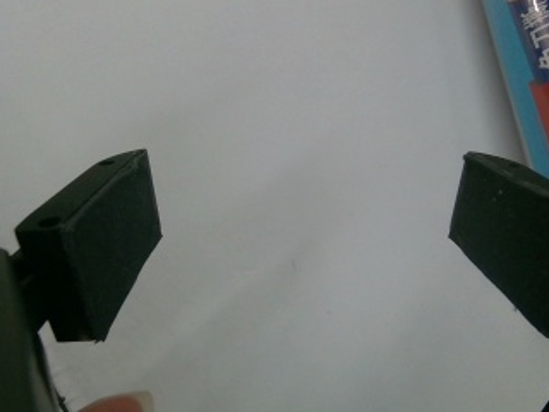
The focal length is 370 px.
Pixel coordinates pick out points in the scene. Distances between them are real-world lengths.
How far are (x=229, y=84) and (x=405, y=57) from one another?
4.92 inches

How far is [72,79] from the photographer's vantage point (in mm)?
205

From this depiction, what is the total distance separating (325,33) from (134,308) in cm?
20.7

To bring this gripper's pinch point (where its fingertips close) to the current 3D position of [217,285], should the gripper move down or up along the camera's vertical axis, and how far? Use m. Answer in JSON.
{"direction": "down", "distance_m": 0.042}

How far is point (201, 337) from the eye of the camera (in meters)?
0.164

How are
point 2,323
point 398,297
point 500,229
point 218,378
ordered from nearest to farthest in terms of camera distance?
point 2,323 < point 500,229 < point 218,378 < point 398,297

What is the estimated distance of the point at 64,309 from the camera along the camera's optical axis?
0.235 feet

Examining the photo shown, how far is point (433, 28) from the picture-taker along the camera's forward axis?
0.886 ft

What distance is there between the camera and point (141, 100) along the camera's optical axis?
207 millimetres

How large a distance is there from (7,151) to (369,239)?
0.185 m

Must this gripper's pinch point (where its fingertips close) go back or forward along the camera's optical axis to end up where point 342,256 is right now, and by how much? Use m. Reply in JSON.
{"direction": "forward", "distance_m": 0.081}

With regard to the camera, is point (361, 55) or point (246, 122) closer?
point (246, 122)

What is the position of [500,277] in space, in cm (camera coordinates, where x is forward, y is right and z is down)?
(8.3, 5.2, 1.6)

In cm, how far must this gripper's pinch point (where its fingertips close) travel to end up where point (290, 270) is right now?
8.3

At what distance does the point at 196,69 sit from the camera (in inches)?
8.74

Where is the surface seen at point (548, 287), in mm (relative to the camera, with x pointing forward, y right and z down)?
(71, 54, 16)

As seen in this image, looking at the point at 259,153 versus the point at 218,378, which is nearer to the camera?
the point at 218,378

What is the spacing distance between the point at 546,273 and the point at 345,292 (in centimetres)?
11.6

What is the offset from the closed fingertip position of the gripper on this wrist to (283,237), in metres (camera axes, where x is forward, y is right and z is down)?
(0.081, -0.003, 0.021)

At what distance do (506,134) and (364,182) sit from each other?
0.367 ft

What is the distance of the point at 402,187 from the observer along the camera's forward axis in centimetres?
21.0

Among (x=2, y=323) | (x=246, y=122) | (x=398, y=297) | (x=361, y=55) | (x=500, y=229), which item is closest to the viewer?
(x=2, y=323)

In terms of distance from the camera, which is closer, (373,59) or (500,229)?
(500,229)

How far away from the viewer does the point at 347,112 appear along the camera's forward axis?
0.226 metres

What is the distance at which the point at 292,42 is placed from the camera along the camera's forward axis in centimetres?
24.4

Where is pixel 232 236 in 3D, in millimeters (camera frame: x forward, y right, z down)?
(184, -21, 15)

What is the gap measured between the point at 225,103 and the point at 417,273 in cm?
14.1
